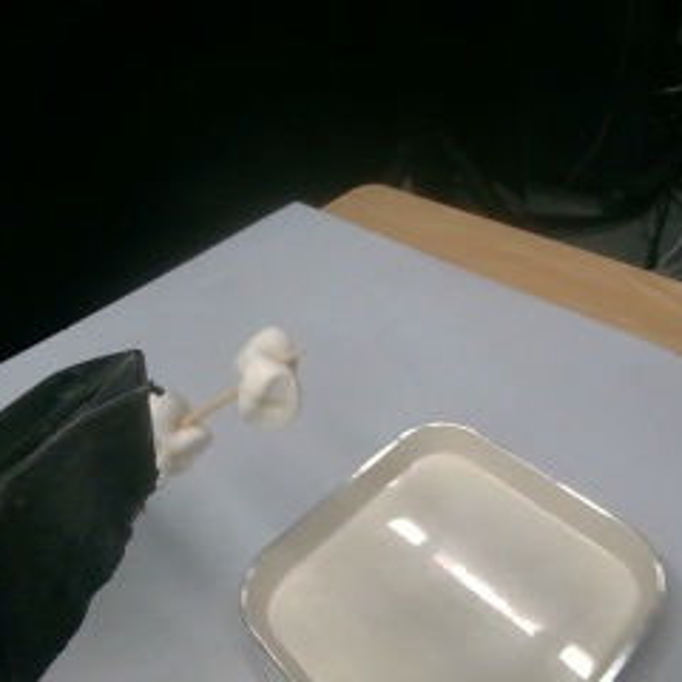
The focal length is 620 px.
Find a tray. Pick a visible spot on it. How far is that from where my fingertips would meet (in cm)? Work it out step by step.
Where the fingertips would meet: pixel (433, 388), depth: about 11.2 cm
Tray: pixel (254, 589), depth: about 28.9 cm
Ahead = object depth - fingertip depth = 28.9 - 11.2 = 17.7 cm
Right of the fingertips: about -7.0 cm
Down from the fingertips: about 10.8 cm
Straight-line distance = sqrt(ahead^2 + right^2 + down^2) = sqrt(17.7^2 + (-7.0)^2 + 10.8^2) = 21.9 cm
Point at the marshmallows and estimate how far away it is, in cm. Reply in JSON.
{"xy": [271, 379], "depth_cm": 17.3}
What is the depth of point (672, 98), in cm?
153.5
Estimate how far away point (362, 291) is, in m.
0.484
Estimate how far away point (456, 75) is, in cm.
146.9
